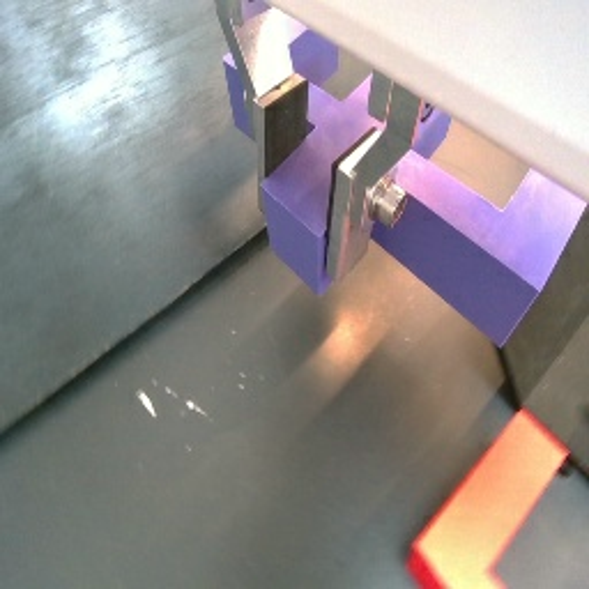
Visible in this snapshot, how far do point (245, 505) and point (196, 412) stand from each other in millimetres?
51

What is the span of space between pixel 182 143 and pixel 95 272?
8.7 cm

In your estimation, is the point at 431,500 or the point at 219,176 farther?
the point at 219,176

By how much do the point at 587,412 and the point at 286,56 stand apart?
0.629 feet

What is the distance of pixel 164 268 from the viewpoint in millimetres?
242

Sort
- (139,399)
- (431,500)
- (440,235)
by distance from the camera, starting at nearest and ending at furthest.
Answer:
1. (440,235)
2. (431,500)
3. (139,399)

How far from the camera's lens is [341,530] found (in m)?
0.170

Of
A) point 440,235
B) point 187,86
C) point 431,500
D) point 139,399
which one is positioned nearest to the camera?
point 440,235

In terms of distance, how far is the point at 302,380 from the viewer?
212mm

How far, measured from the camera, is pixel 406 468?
0.593 feet

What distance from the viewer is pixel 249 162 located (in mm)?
265

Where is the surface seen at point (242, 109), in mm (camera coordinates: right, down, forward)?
(-25, -79, 203)

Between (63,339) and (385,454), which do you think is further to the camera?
(63,339)

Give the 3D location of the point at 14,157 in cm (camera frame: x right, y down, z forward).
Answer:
(-16.4, -6.3, 21.4)

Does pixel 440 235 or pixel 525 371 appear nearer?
pixel 440 235

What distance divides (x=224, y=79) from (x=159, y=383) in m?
0.166

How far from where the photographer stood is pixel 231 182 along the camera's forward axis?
0.854 ft

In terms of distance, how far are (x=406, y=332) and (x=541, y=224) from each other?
96 mm

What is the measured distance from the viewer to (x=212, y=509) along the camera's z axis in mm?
182

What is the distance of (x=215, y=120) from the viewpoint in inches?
10.11

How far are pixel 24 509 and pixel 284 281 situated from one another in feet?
0.586

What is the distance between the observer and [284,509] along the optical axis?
0.584ft

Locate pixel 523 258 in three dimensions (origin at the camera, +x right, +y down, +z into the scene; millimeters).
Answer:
(86, -10, 130)
